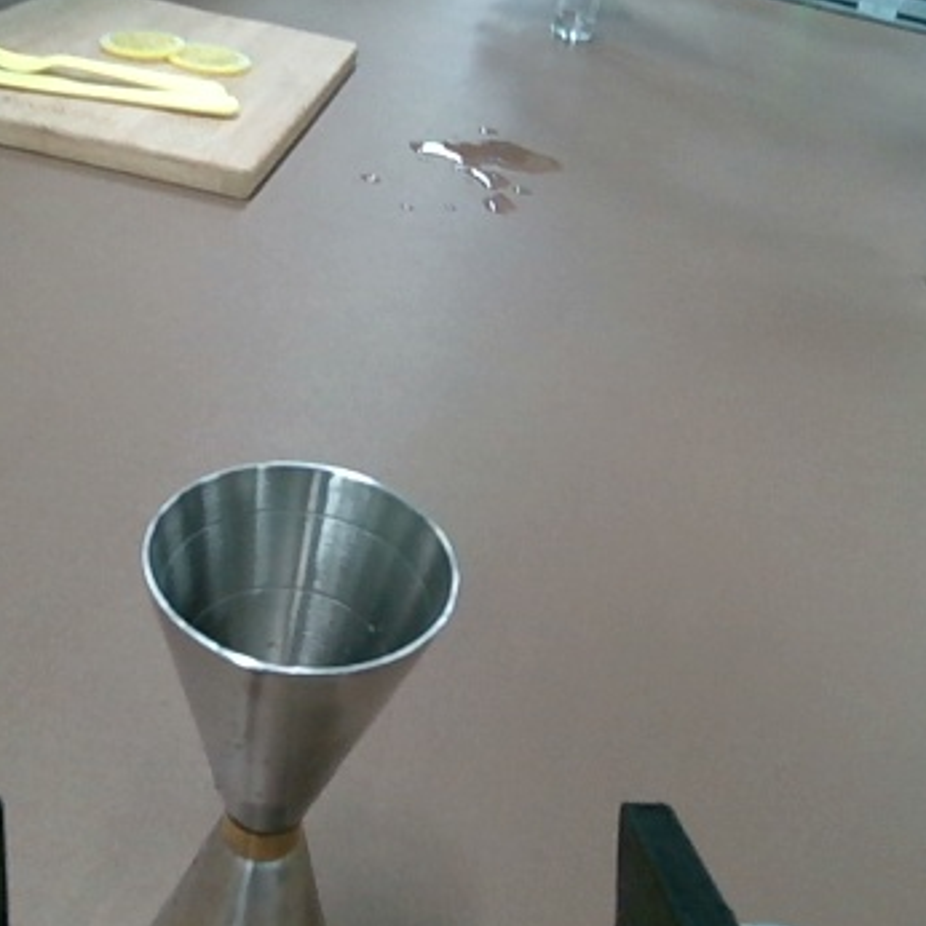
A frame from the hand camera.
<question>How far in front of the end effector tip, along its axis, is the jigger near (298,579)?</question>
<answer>Approx. 1.6 centimeters</answer>
